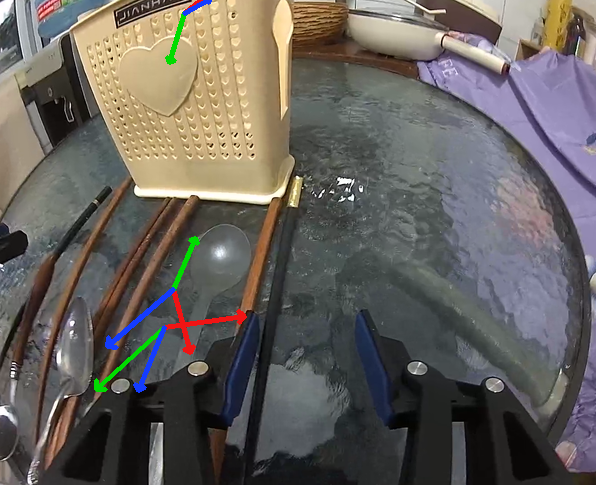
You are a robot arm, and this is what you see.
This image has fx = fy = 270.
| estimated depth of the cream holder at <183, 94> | 129 mm |
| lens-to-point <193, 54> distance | 109 mm |
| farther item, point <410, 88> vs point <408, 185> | point <410, 88> |
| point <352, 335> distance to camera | 127 mm |
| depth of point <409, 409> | 60 mm |
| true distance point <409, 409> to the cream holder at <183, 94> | 177 mm |
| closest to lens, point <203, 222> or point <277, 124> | point <277, 124> |
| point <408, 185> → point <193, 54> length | 179 mm |
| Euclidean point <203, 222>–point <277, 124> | 82 mm |
